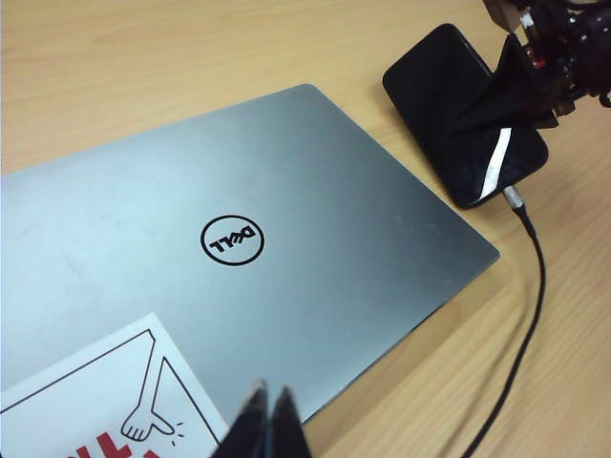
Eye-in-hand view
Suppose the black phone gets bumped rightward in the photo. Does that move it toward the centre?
no
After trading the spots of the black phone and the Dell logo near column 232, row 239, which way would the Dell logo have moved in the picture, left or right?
right
